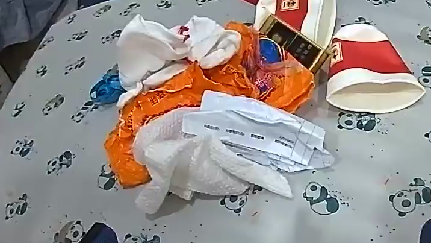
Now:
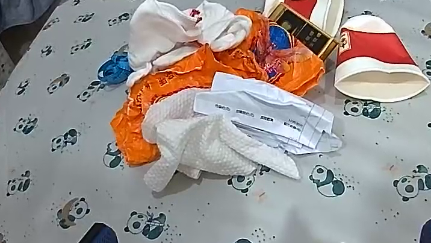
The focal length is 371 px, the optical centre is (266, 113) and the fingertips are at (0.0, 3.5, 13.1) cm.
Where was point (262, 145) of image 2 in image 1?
[253, 164]
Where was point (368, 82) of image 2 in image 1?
[361, 94]
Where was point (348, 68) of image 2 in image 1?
[340, 80]
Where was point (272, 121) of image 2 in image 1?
[263, 139]
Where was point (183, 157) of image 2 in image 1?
[174, 179]
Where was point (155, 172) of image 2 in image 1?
[147, 194]
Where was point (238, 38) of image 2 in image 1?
[228, 54]
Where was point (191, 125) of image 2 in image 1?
[179, 147]
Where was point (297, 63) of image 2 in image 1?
[287, 77]
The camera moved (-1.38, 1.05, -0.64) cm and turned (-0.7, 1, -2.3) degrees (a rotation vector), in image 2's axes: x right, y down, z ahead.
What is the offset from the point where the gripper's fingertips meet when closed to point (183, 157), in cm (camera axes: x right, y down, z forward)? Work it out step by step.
Same point in image 1: (174, 179)
Lens distortion: too large to triangulate
Depth ≈ 28.5 cm
Right of the camera ≈ -6.5 cm
Down from the camera ≈ 3.5 cm
Offset = (right, down, depth) - fingertips = (-6.5, 3.5, 28.5) - (0.0, 3.5, 13.1) = (-6.5, 0.0, 15.4) cm
Between the fingers? no
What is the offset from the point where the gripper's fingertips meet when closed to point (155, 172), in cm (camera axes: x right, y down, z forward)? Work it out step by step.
Same point in image 1: (147, 194)
Lens distortion: too large to triangulate
Depth ≈ 28.2 cm
Right of the camera ≈ -8.8 cm
Down from the camera ≈ 4.6 cm
Offset = (right, down, depth) - fingertips = (-8.8, 4.6, 28.2) - (0.0, 3.5, 13.1) = (-8.8, 1.1, 15.1) cm
Between the fingers? no
